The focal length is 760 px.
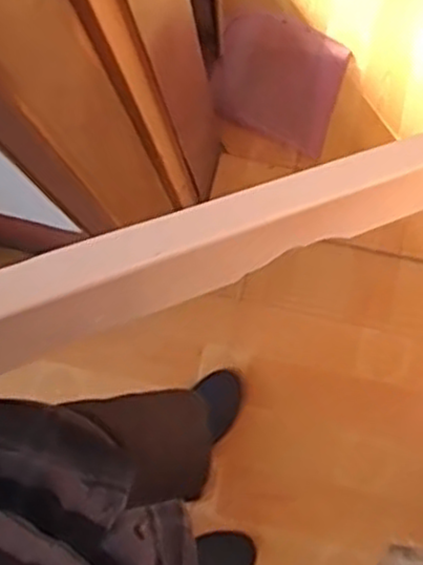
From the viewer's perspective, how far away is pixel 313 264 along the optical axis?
1524 millimetres

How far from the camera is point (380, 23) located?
5.271ft

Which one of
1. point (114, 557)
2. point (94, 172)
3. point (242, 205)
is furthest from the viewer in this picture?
point (94, 172)

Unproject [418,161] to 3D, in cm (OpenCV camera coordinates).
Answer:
(23.1, -13.5, 82.1)

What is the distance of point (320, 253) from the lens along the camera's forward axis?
152.4cm

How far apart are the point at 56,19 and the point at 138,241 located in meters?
0.213

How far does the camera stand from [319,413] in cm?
150.6

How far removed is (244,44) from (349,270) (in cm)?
50.8

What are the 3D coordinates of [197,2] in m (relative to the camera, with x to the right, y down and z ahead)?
(-0.024, -0.499, 1.320)

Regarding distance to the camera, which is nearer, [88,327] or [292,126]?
[88,327]

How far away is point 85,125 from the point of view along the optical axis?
0.859 m

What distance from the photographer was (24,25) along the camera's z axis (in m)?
0.656

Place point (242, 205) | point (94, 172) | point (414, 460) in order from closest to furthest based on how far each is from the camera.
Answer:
point (242, 205)
point (94, 172)
point (414, 460)

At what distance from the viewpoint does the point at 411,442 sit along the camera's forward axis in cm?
147.0

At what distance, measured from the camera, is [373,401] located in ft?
4.924

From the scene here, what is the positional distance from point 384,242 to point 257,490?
0.545 metres

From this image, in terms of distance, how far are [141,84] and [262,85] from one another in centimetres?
64.6

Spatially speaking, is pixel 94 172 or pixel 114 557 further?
pixel 94 172

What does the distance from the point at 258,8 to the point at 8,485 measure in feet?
3.950

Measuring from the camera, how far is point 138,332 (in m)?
1.504

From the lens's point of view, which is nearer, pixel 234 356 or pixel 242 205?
pixel 242 205

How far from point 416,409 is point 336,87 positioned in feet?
2.269

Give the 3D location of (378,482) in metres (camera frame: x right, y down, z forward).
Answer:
(0.318, 0.375, 1.457)
